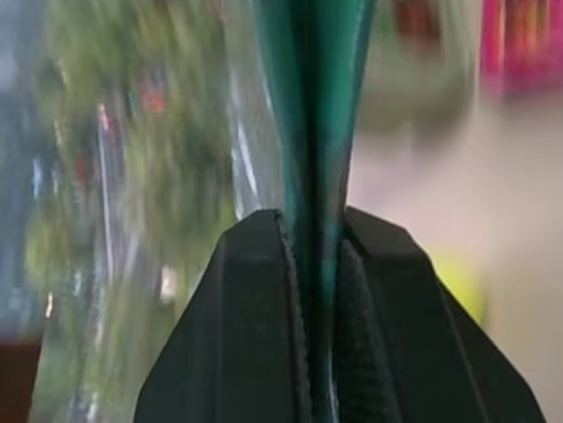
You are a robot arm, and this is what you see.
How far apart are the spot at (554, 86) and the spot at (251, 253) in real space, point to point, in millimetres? Estimated: 344 mm.
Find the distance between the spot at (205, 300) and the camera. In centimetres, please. I'd say 7.4 cm.
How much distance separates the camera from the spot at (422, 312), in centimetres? That's 7.1 cm.
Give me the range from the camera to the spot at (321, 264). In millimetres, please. I'd estimate 83 mm.
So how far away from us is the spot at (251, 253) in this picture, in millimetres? About 77 mm.
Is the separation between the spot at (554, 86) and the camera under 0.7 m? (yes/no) Yes.
